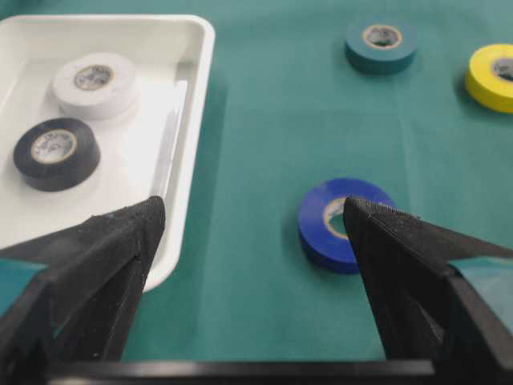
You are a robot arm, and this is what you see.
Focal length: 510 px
The depth of the yellow tape @ (489, 80) is 464 millimetres.
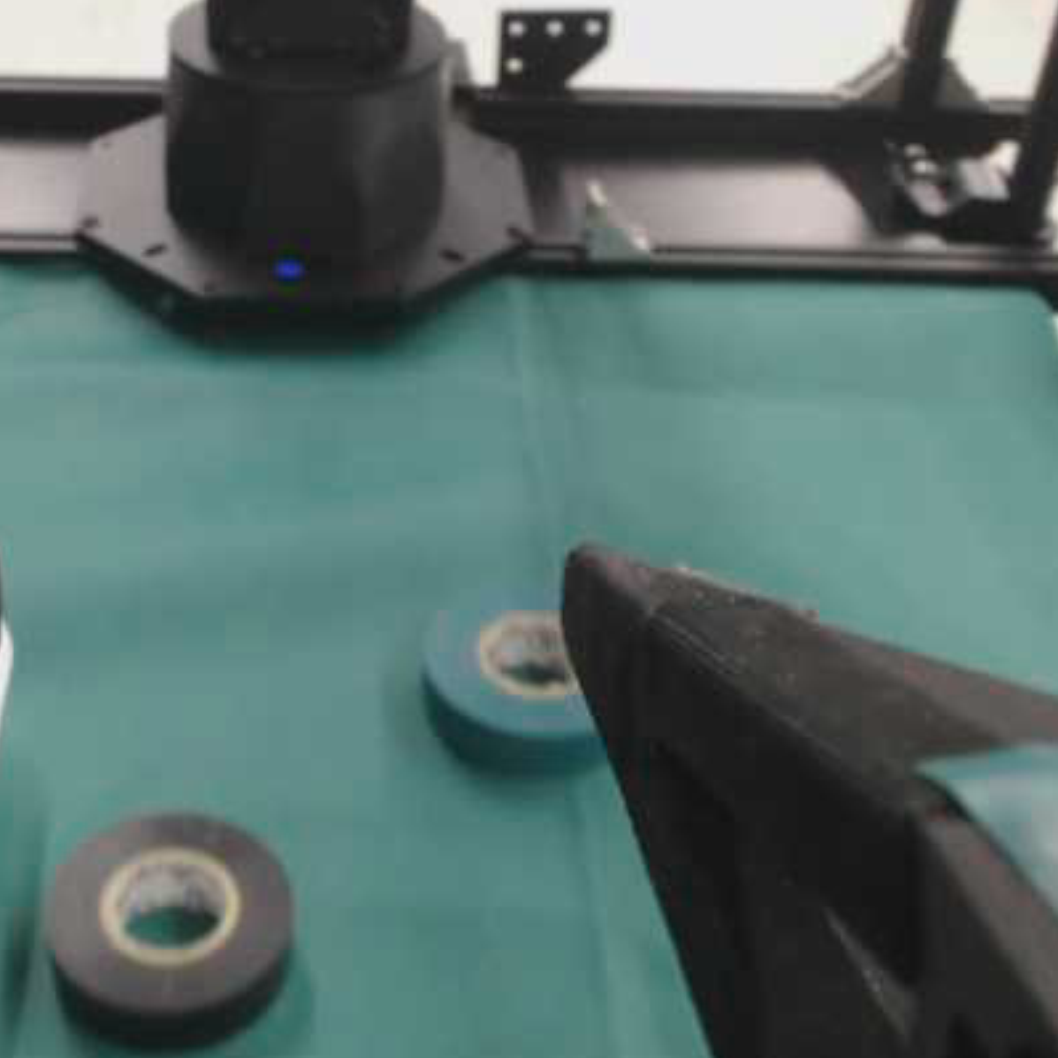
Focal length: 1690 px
The depth of the black tape roll @ (155, 990) is 438 millimetres.
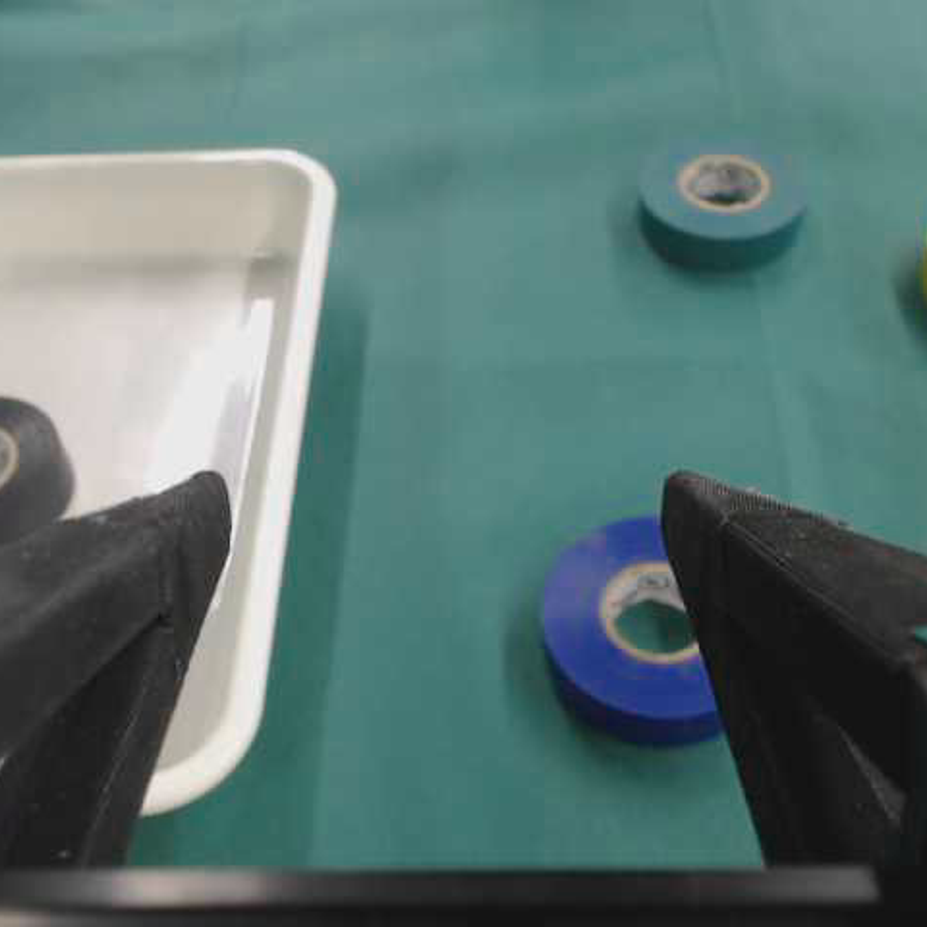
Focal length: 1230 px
The depth of the teal roll @ (719, 197) is 531 millimetres.
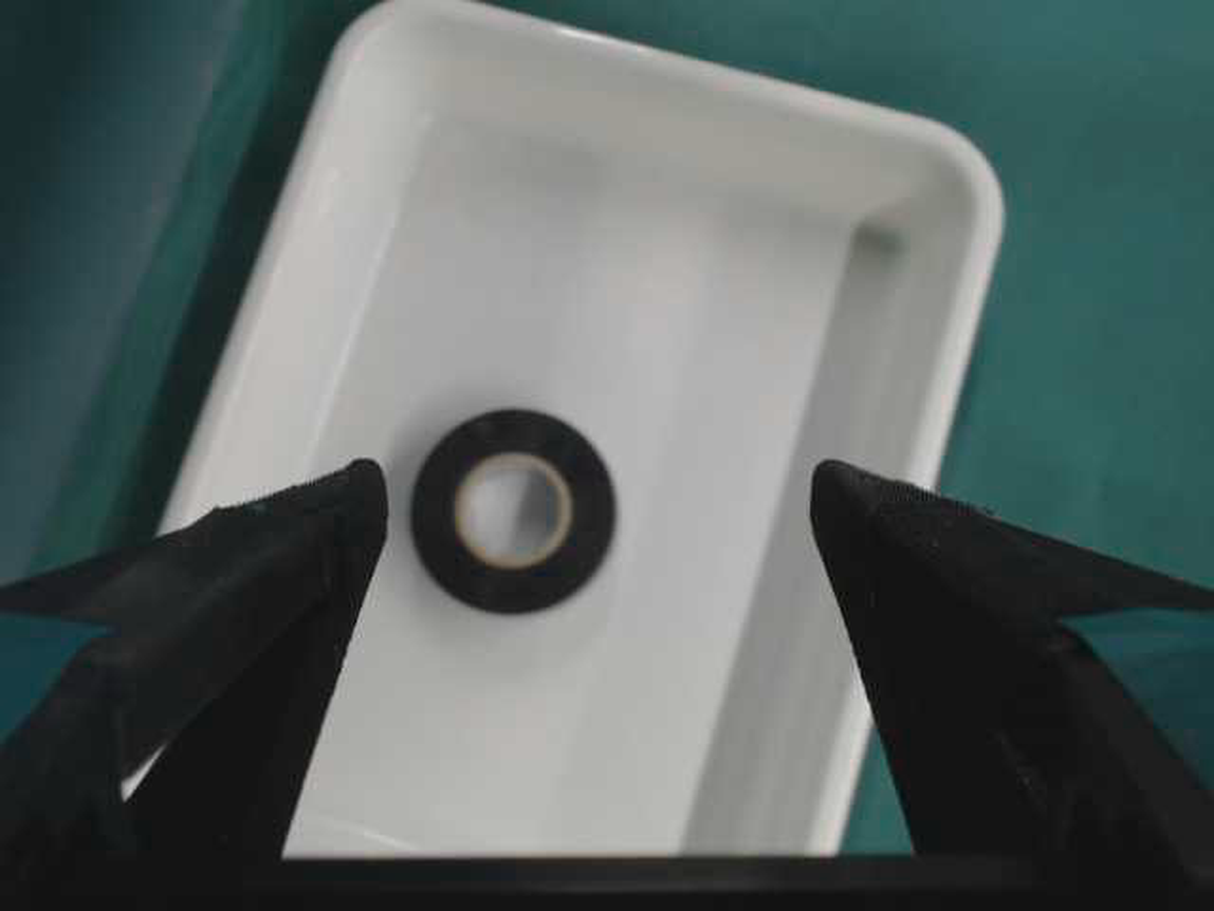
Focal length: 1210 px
The depth of the black tape roll @ (490, 587) is 388 millimetres.
